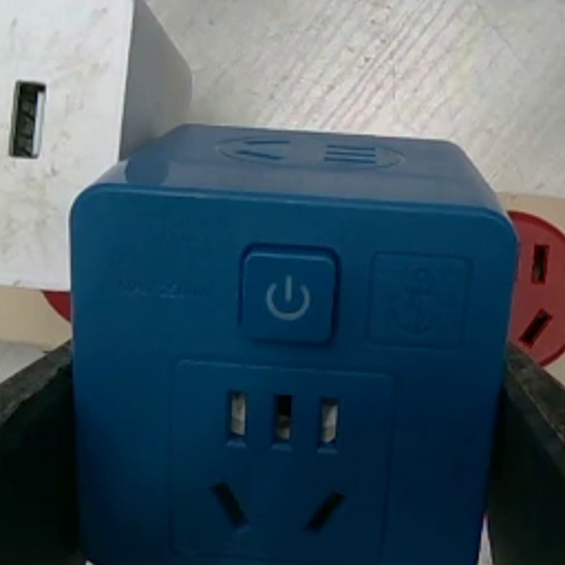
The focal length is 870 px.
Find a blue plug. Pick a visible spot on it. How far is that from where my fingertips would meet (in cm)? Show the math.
Where the fingertips would meet: pixel (292, 359), depth ≈ 14.9 cm
Blue plug: pixel (292, 296), depth ≈ 11.2 cm
Ahead = object depth - fingertip depth = 11.2 - 14.9 = -3.7 cm
Right of the fingertips ≈ 0.1 cm
Down from the fingertips ≈ -1.2 cm
Distance = √(ahead² + right² + down²) = √((-3.7)² + 0.1² + (-1.2)²) = 3.9 cm
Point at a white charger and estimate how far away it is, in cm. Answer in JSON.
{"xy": [62, 76], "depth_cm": 13.9}
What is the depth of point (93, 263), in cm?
11.4
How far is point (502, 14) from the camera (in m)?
0.223
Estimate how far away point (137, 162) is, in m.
0.129
